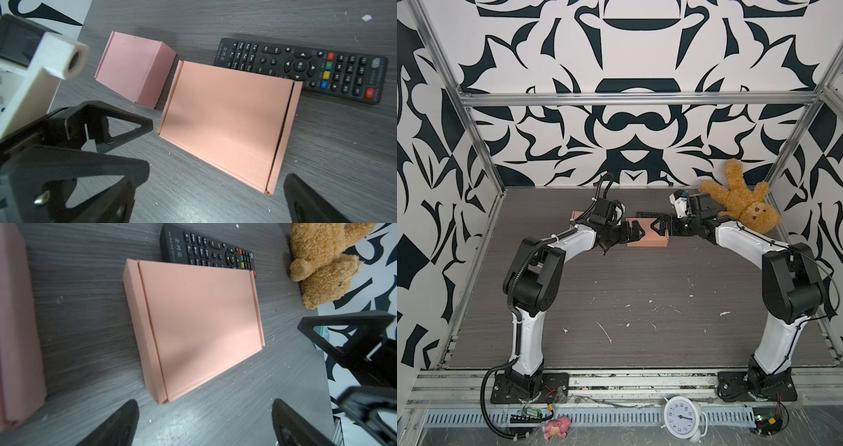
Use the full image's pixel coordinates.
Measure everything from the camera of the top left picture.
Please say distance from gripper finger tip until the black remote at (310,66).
~15 cm.
